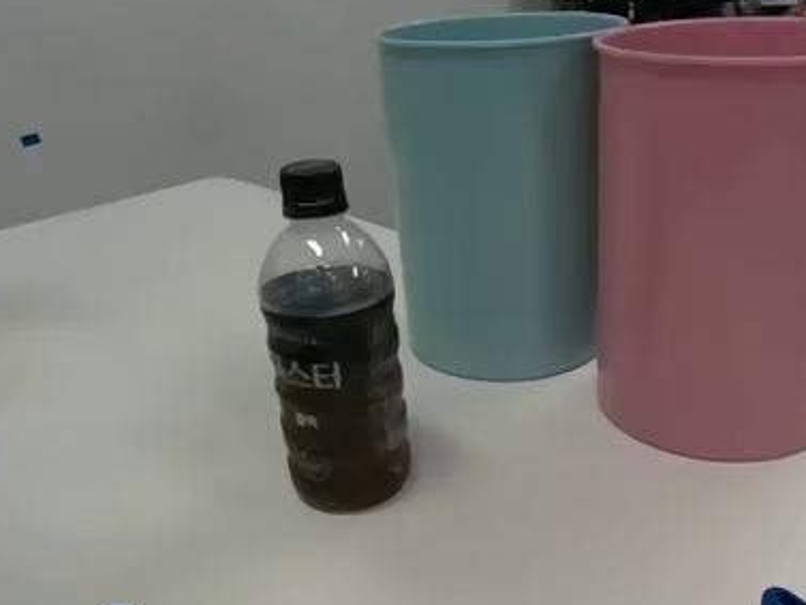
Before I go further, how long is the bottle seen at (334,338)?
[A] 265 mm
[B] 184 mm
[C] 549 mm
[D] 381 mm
[B]
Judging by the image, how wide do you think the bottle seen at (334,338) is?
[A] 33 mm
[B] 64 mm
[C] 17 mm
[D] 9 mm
[B]
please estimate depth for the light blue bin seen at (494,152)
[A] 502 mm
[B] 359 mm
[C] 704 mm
[A]
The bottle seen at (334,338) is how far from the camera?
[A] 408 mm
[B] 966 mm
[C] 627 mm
[A]
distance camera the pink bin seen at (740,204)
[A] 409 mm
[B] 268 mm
[A]
